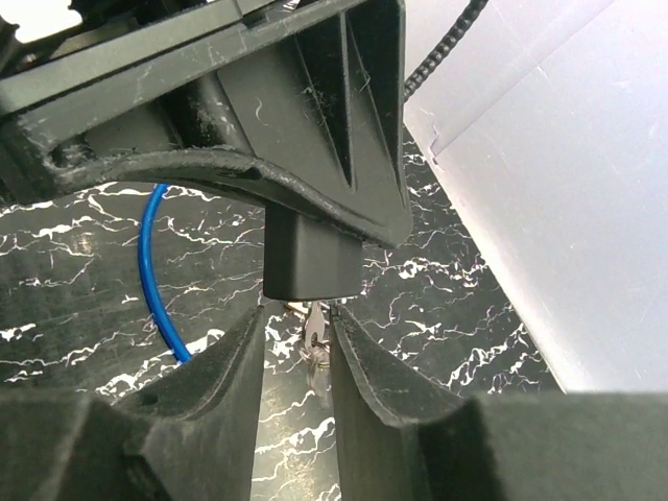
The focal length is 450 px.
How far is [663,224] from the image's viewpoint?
0.61 meters

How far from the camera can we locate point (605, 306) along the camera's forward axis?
2.235 feet

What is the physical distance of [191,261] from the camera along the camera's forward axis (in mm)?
504

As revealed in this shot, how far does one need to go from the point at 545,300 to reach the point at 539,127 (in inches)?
10.61

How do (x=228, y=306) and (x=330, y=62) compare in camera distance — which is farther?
(x=228, y=306)

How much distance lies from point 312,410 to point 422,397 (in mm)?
447

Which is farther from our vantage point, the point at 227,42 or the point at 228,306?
the point at 228,306

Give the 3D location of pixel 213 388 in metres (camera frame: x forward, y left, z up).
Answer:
(0.078, 0.021, -0.024)

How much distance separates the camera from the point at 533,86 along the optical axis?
697 mm

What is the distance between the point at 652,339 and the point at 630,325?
0.03 m

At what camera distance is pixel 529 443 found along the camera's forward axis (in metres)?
0.03

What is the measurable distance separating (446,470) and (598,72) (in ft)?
2.39

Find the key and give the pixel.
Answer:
(314, 339)

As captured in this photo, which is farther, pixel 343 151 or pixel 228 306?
pixel 228 306

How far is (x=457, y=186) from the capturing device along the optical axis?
2.716 feet

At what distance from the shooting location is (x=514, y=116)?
0.73 metres

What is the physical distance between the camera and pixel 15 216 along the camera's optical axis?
42.6 centimetres

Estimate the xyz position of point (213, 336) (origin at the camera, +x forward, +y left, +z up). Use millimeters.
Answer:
(477, 130, -92)
